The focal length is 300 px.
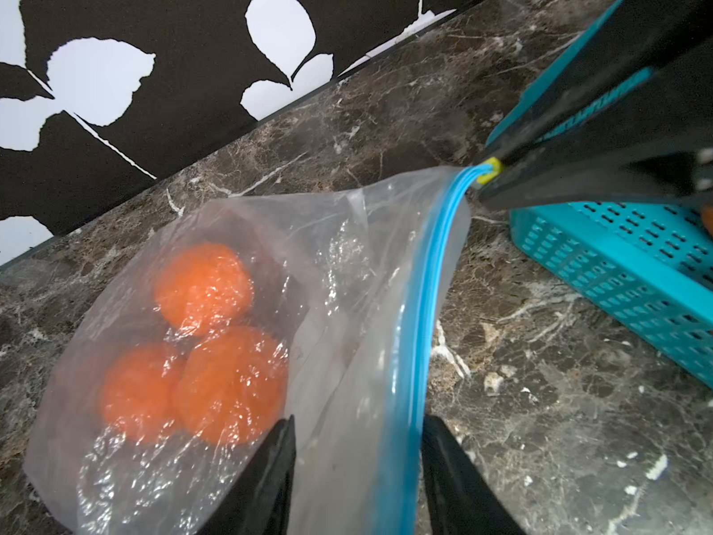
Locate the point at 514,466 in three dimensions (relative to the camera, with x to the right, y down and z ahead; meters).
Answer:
(0.109, 0.128, 0.211)

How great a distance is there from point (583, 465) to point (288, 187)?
341mm

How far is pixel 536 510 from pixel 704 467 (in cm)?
10.6

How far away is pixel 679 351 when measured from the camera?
0.639 feet

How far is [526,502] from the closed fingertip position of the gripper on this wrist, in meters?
0.18

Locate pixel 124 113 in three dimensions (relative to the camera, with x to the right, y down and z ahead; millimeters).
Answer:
(-271, -169, 344)

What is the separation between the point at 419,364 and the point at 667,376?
9.27 inches

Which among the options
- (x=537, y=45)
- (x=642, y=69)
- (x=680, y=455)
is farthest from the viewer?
(x=537, y=45)

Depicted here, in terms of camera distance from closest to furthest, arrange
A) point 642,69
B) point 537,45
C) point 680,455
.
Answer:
point 642,69, point 680,455, point 537,45

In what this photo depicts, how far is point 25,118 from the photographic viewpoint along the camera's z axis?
12.03 inches

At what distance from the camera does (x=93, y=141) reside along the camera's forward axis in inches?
13.74

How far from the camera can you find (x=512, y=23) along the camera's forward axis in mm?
376

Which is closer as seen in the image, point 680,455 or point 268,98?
point 680,455

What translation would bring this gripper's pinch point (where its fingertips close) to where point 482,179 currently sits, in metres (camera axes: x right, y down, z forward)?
(0.052, -0.081, 0.025)

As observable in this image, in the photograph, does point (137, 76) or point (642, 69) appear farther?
point (137, 76)

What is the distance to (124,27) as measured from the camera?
11.41 inches

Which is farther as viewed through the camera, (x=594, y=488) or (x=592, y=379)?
(x=592, y=379)

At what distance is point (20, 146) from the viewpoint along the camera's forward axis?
320mm

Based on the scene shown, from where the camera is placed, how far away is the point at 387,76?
0.38m

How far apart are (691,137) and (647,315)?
169 mm

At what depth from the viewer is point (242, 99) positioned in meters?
0.39

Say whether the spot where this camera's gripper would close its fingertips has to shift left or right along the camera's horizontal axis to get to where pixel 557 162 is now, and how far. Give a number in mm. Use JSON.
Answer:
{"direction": "right", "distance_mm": 65}

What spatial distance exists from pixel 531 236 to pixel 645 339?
104 mm

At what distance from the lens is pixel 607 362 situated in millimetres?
224

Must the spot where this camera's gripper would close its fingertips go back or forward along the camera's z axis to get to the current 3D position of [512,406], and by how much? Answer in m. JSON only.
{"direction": "forward", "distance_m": 0.128}

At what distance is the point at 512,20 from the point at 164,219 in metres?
0.50

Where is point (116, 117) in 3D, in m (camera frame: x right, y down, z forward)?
(-0.280, -0.164, 0.342)
